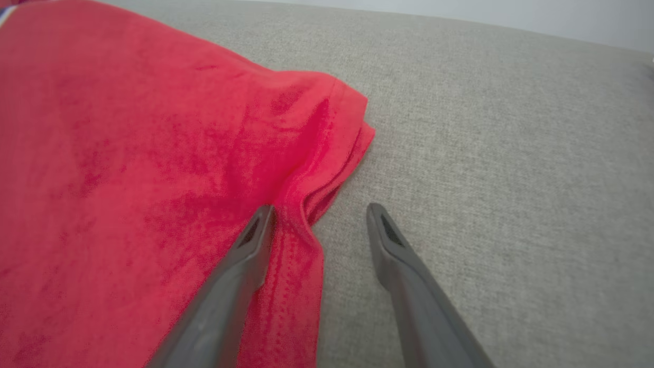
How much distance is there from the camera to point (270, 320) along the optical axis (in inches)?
3.32

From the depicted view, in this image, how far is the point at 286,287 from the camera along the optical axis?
91 millimetres

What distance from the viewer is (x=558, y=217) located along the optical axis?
10.4 cm

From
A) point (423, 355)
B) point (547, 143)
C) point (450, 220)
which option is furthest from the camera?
point (547, 143)

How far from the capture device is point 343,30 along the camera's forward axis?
8.93 inches

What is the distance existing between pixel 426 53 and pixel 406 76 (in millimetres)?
40

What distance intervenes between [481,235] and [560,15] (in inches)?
13.70

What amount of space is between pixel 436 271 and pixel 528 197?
57 mm

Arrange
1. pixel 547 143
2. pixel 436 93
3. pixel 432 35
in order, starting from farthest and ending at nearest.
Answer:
pixel 432 35, pixel 436 93, pixel 547 143

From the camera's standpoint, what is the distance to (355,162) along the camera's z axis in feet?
0.397

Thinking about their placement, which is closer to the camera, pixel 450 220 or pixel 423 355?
pixel 423 355

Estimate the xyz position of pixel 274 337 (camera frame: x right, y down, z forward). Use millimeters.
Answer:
(-18, 51, 82)

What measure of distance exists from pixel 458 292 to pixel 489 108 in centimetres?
11.1

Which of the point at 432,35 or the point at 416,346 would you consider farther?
the point at 432,35

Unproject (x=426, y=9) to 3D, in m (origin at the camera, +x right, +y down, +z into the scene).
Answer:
(0.125, -0.217, 0.332)

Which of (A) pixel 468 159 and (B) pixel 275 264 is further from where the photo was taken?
(A) pixel 468 159

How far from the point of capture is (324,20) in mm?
244

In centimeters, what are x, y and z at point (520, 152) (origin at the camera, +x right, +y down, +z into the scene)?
(9.6, -1.6, 12.6)

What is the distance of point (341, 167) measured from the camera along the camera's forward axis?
11.6 centimetres

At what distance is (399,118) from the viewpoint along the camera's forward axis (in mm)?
145

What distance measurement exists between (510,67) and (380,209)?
0.157 m

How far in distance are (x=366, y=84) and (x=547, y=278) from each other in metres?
0.136

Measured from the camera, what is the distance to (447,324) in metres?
0.060
